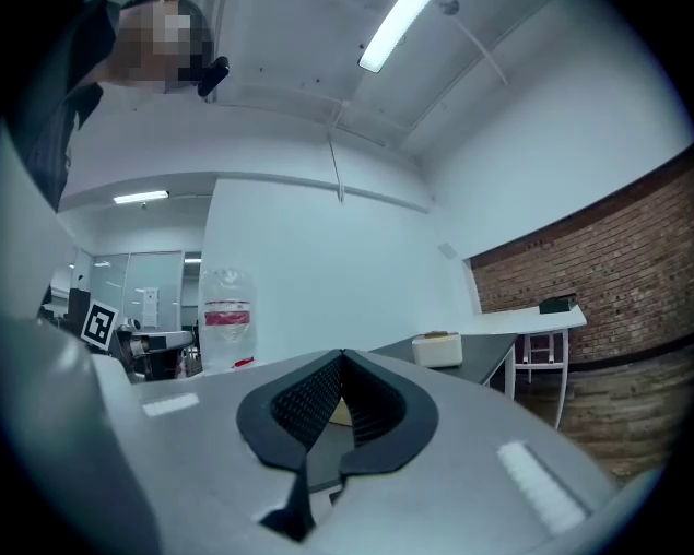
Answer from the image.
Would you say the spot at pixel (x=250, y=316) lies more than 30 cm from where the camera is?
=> yes
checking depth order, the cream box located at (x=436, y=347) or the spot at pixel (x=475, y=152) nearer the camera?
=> the cream box located at (x=436, y=347)
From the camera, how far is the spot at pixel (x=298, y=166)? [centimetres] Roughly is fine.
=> approximately 121 cm
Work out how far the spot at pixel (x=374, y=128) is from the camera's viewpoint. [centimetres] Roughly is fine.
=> approximately 167 cm
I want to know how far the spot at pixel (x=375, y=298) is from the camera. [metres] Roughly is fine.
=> approximately 1.25 m
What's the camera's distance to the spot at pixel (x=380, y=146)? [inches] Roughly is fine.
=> approximately 71 in
